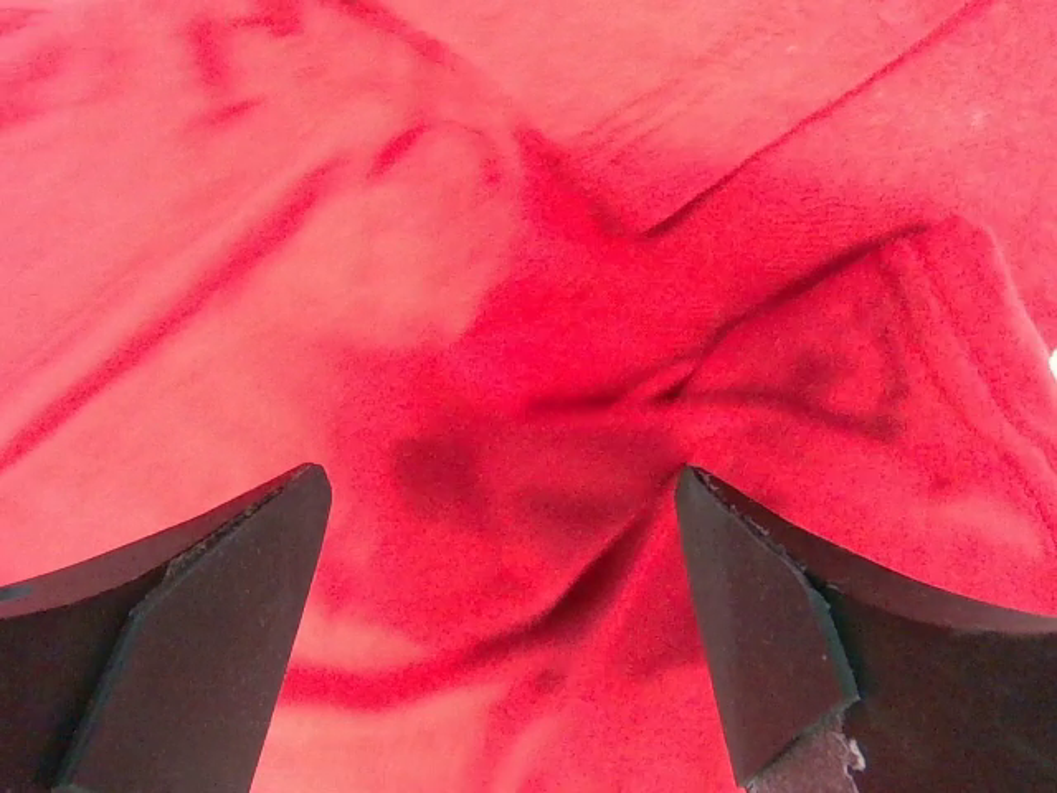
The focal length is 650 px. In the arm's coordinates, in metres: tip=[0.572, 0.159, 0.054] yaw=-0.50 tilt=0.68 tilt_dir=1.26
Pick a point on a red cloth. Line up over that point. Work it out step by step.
Red cloth: pixel (357, 240)
Going straight down, the gripper lands at: (523, 442)
Offset right in the picture ≈ -0.044 m
Offset up in the picture ≈ 0.054 m
Picture right, in the arm's axes = (cos(yaw), sin(yaw)) = (cos(-0.50), sin(-0.50)) = (0.878, -0.479)
Picture up, in the arm's axes = (-sin(yaw), cos(yaw)) = (0.479, 0.878)
Move = offset right × picture right + offset up × picture up = -0.044 × (0.878, -0.479) + 0.054 × (0.479, 0.878) = (-0.013, 0.068) m
Goal = tip + move = (0.572, 0.159) + (-0.013, 0.068) = (0.559, 0.227) m
Distance to move = √((-0.013)² + 0.068²) = 0.069 m
Already lined up (within 0.02 m)? 0.069 ≥ 0.02, so no
